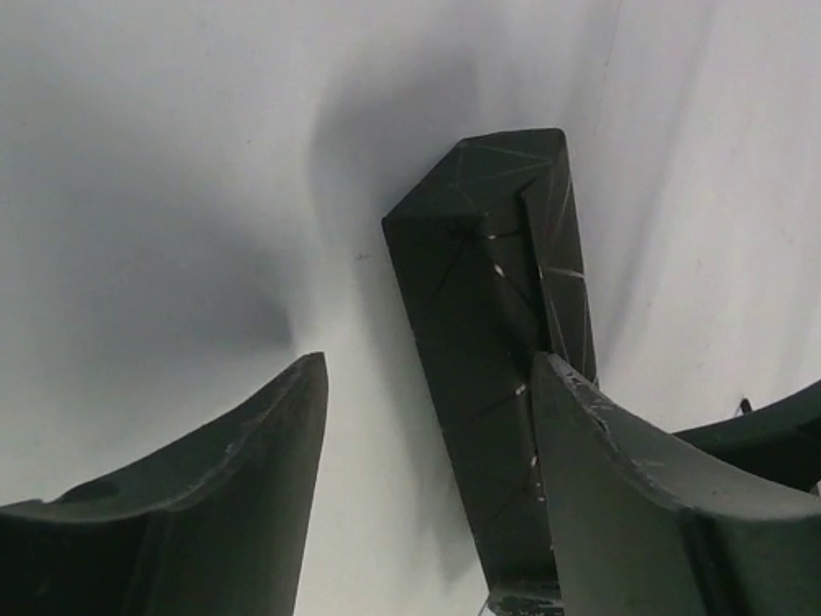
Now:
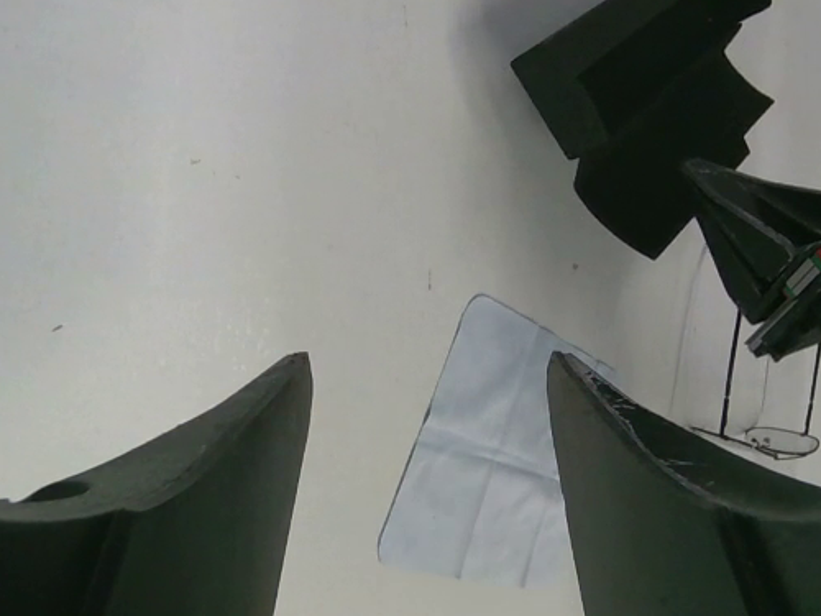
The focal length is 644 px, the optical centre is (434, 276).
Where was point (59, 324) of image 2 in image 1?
hidden
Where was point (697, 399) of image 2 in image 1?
hidden
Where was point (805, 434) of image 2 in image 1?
hidden
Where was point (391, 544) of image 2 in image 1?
out of view
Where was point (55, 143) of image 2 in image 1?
[218, 201]
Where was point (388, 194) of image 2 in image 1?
hidden
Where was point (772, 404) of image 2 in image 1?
hidden
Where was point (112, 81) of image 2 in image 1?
[311, 128]
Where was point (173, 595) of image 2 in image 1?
on the gripper
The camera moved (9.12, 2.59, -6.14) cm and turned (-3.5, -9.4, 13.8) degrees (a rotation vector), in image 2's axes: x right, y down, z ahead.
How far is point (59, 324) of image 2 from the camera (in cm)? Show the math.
In image 1: hidden, so can't triangulate
Depth ≈ 20.0 cm
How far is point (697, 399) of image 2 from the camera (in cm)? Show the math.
In image 1: hidden, so can't triangulate
Depth ≈ 46.1 cm
